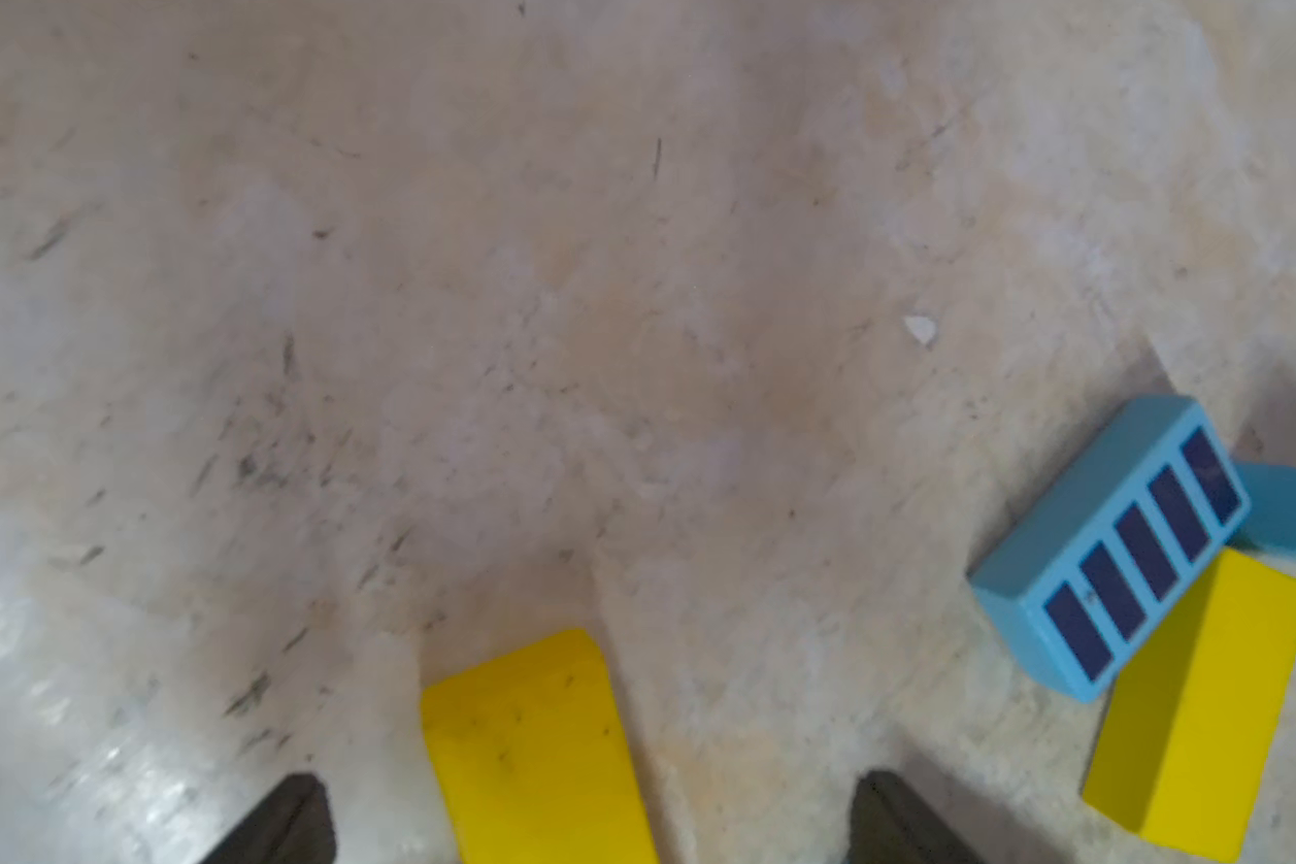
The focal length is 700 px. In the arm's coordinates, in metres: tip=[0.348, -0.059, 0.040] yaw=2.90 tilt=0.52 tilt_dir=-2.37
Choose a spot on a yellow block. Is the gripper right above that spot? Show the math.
Yellow block: pixel (541, 725)
Spot straight below the gripper: (558, 753)
Offset right in the picture ≈ -0.002 m
Offset up in the picture ≈ 0.006 m
Picture right, in the arm's axes = (cos(yaw), sin(yaw)) = (cos(2.90), sin(2.90)) = (-0.971, 0.239)
Picture up, in the arm's axes = (-sin(yaw), cos(yaw)) = (-0.239, -0.971)
Move = offset right × picture right + offset up × picture up = -0.002 × (-0.971, 0.239) + 0.006 × (-0.239, -0.971) = (0.001, -0.006) m
Target = tip + move = (0.348, -0.059) + (0.001, -0.006) = (0.349, -0.065) m
Length of the move = √(0.001² + (-0.006)²) = 0.006 m
Lined up (within 0.02 m)? 0.006 < 0.02, so yes
